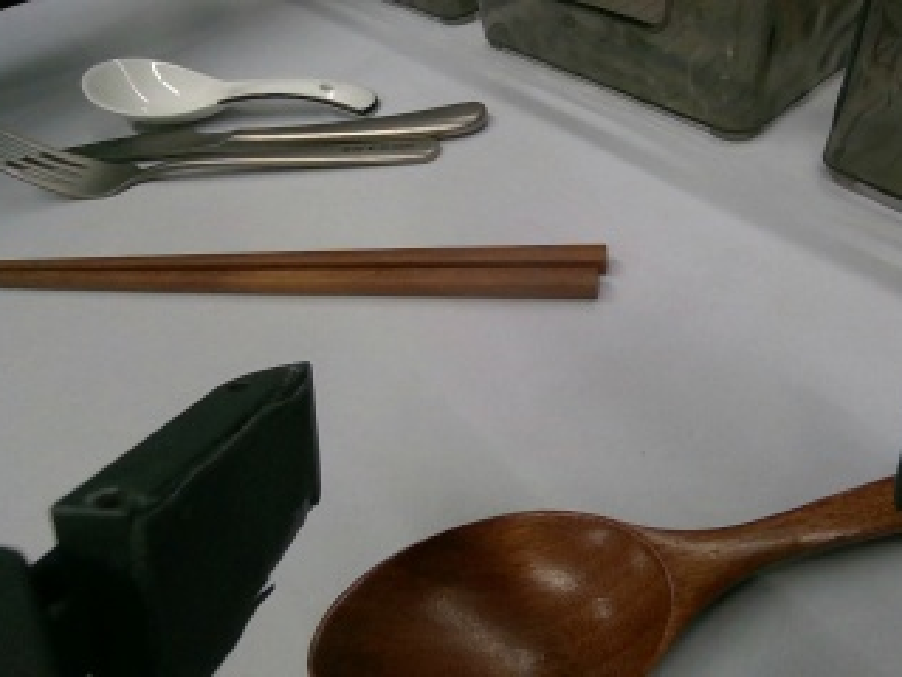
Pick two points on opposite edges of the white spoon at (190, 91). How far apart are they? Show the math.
Actual size ≈ 12.7 cm
Opposite edges: (85, 91), (370, 91)
Size in the image = 370 - 85 = 285 px
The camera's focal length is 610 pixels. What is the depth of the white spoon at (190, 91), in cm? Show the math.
Depth = focal length · actual size / size in the image = 610 · 12.7 / 285 = 27.2 cm
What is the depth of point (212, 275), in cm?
19.6
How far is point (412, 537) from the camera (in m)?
0.135
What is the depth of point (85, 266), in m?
0.210
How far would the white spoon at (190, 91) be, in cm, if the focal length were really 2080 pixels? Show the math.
Depth = focal length · actual size / size in the image = 2080 · 12.7 / 285 = 92.7 cm
